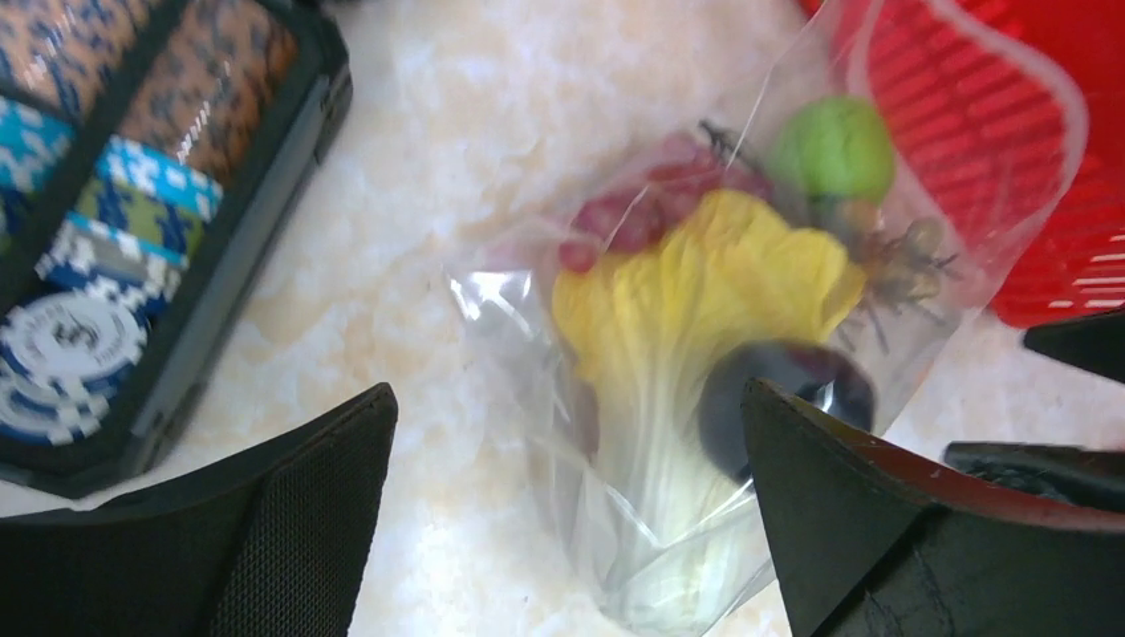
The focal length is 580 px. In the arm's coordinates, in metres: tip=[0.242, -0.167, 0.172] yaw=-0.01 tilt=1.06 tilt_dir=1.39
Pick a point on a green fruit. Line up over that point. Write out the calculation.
Green fruit: at (829, 155)
Where the gripper would land: (484, 402)
Offset right in the picture ≈ 0.171 m
Offset up in the picture ≈ 0.131 m
Picture right, in the arm's axes = (cos(yaw), sin(yaw)) = (cos(-0.01), sin(-0.01)) = (1.000, -0.010)
Picture up, in the arm's axes = (-sin(yaw), cos(yaw)) = (0.010, 1.000)
Move = offset right × picture right + offset up × picture up = 0.171 × (1.000, -0.010) + 0.131 × (0.010, 1.000) = (0.172, 0.129) m
Target = tip + move = (0.242, -0.167) + (0.172, 0.129) = (0.414, -0.038) m
Distance to move = √(0.172² + 0.129²) = 0.215 m
Lined up before the move (within 0.02 m)? 0.215 ≥ 0.02, so no
